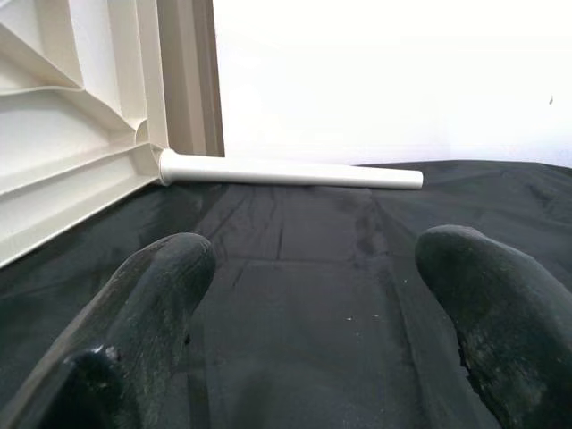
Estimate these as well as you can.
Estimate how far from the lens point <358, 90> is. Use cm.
56.8 cm
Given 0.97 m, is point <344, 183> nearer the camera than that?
yep
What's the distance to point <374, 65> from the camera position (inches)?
21.9 in
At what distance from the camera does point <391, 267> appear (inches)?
10.7 in
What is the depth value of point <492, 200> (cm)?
40.2 cm
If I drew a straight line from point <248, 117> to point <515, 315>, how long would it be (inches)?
22.4 in
